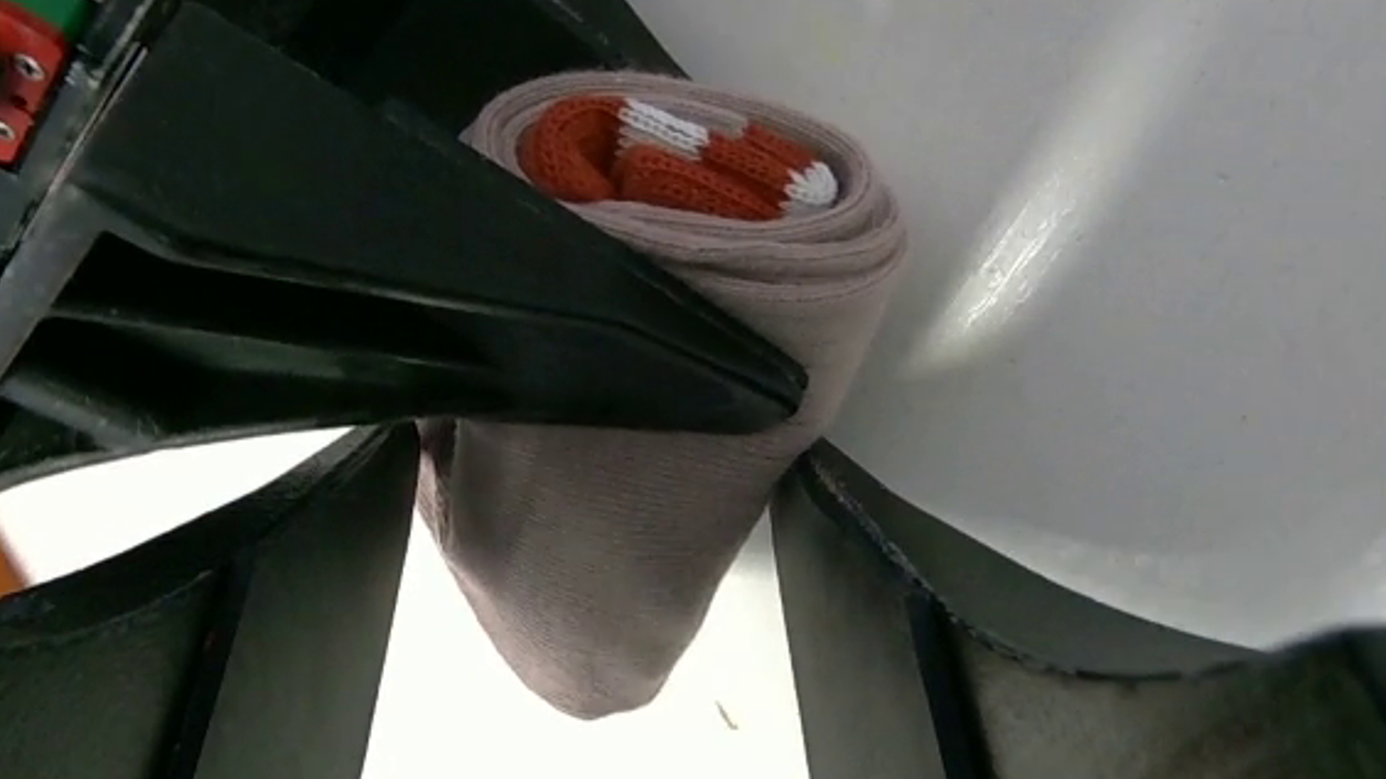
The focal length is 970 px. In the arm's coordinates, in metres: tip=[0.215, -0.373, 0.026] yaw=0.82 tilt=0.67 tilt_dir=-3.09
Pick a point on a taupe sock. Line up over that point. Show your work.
Taupe sock: at (588, 539)
Spot straight below the gripper: (592, 437)
Gap right in the picture ≈ 0.013 m
Gap up in the picture ≈ 0.000 m
Picture right, in the arm's axes = (cos(yaw), sin(yaw)) = (cos(0.82), sin(0.82)) = (0.682, 0.731)
Picture up, in the arm's axes = (-sin(yaw), cos(yaw)) = (-0.731, 0.682)
Move = gap right × picture right + gap up × picture up = 0.013 × (0.682, 0.731) + 0.000 × (-0.731, 0.682) = (0.009, 0.010) m
Goal = tip + move = (0.215, -0.373) + (0.009, 0.010) = (0.224, -0.363) m
Length of the move = √(0.009² + 0.010²) = 0.013 m
Lined up before the move (within 0.02 m)? 0.013 < 0.02, so yes
